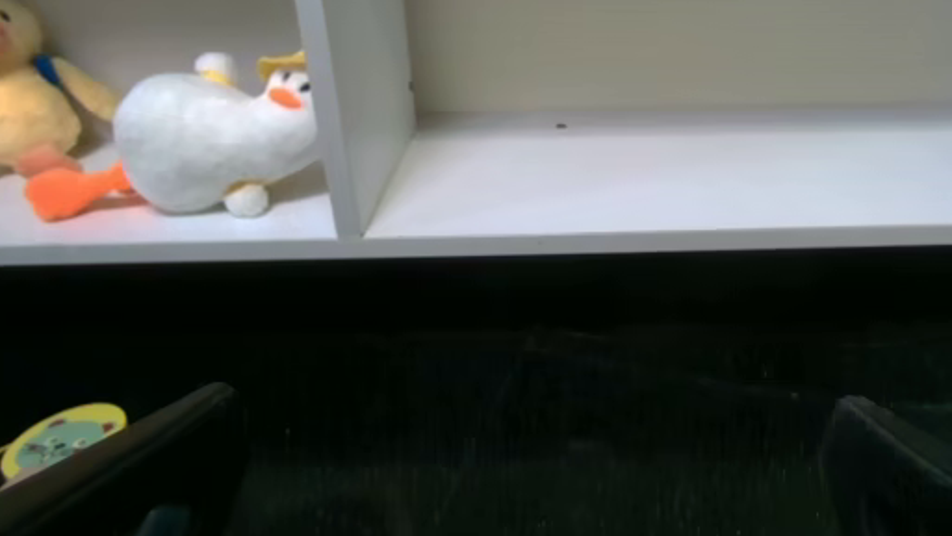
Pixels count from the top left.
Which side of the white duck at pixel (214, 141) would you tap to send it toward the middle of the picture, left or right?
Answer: Left.
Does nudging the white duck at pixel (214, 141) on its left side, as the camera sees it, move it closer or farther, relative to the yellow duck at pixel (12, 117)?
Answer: Farther.
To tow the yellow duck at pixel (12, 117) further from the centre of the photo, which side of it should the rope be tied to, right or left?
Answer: Left.
